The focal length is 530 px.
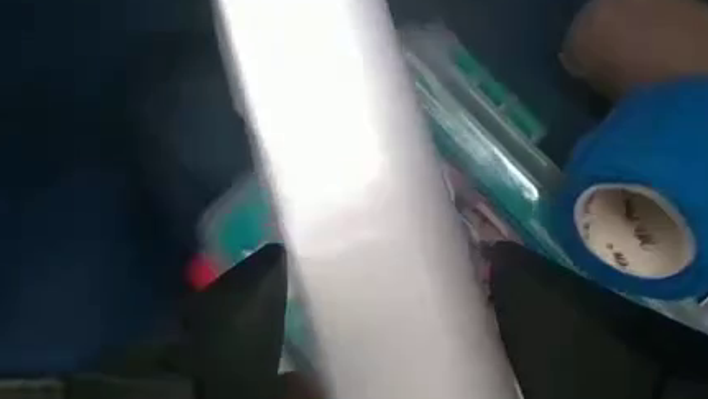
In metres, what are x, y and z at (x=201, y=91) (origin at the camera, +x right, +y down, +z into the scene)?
(-0.071, -0.050, 0.242)

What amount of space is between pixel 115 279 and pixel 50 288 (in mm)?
23

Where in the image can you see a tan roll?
(707, 36)

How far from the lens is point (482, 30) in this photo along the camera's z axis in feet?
0.72

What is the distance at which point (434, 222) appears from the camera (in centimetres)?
9.7

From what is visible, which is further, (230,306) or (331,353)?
(331,353)

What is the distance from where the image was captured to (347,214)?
0.318 feet

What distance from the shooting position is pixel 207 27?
0.702 feet

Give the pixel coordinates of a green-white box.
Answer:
(478, 102)

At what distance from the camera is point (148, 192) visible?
220 mm

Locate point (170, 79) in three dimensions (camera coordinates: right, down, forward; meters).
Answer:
(-0.080, -0.052, 0.226)

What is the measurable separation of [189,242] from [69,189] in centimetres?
5.1

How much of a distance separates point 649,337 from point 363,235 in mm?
47

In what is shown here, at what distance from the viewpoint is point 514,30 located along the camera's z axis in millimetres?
216

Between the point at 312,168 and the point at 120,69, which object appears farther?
the point at 120,69

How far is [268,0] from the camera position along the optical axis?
0.327 feet

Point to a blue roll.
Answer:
(666, 192)

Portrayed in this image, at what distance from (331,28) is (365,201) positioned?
0.03m

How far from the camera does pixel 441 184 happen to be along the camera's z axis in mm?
100

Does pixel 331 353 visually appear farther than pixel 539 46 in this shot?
No
